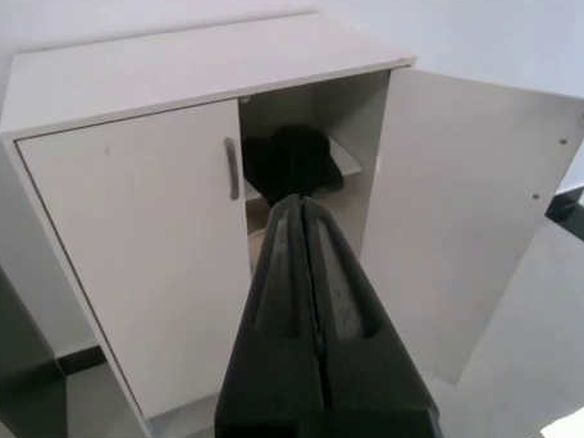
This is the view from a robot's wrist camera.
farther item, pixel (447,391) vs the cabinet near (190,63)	pixel (447,391)
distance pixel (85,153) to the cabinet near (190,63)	0.205m
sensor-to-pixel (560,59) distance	1.241m
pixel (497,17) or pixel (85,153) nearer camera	pixel (85,153)
